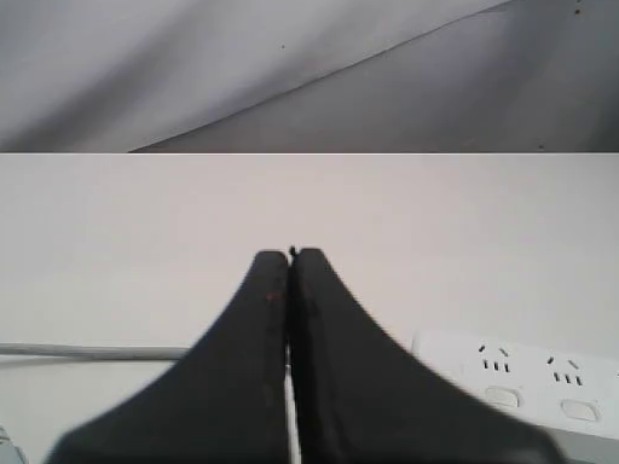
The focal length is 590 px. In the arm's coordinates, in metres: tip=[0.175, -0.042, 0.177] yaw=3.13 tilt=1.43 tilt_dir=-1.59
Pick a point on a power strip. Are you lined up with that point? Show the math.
Power strip: at (551, 393)
Where the gripper would land if it went straight down: below the picture
Error right in the picture ≈ 0.173 m
Error up in the picture ≈ 0.152 m
Picture right, in the arm's axes = (cos(yaw), sin(yaw)) = (cos(3.13), sin(3.13)) = (-1.000, 0.012)
Picture up, in the arm's axes = (-sin(yaw), cos(yaw)) = (-0.012, -1.000)
Move = error right × picture right + error up × picture up = 0.173 × (-1.000, 0.012) + 0.152 × (-0.012, -1.000) = (-0.175, -0.150) m
Target = tip + move = (0.175, -0.042) + (-0.175, -0.150) = (0.000, -0.192) m
Distance to move = √((-0.175)² + (-0.150)²) = 0.230 m
Lined up (within 0.02 m)? 0.230 ≥ 0.02, so no
